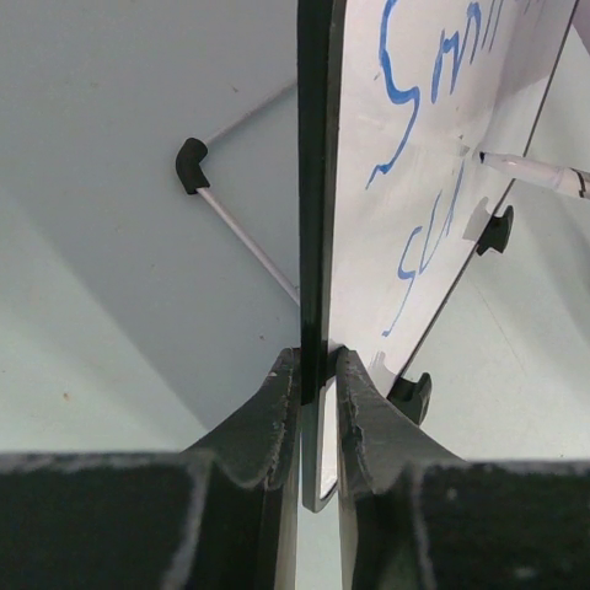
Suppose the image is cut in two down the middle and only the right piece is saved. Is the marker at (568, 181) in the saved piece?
yes

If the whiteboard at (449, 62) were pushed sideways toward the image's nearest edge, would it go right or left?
right

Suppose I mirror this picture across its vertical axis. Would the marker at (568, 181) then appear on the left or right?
left

